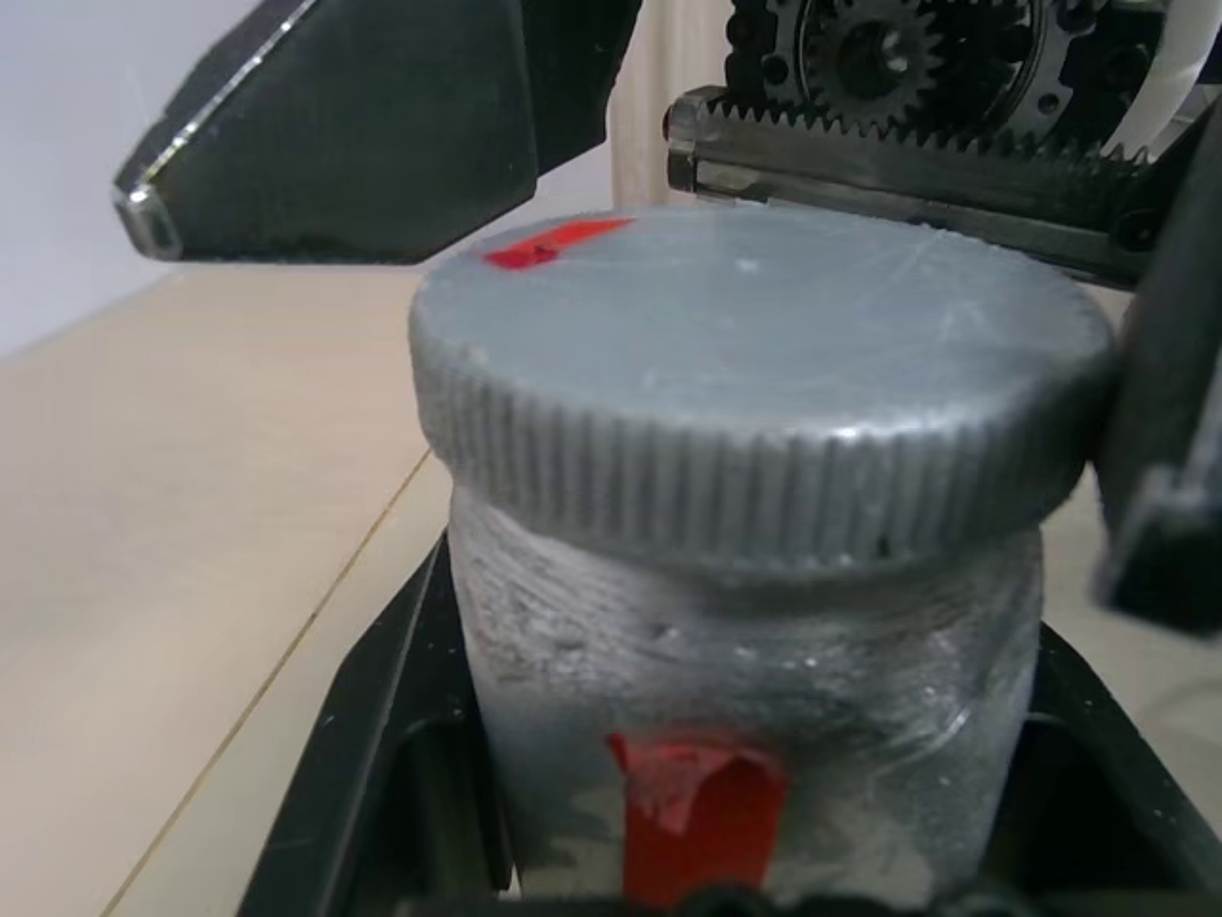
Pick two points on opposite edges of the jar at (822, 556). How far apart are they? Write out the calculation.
Actual span ≈ 4.6 cm
Opposite edges: (452, 545), (1039, 563)
Apparent span = √((1039 − 452)² + (563 − 545)²) = 587 px
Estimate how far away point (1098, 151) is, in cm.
8.2
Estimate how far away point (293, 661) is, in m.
0.280
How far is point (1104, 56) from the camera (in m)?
0.082
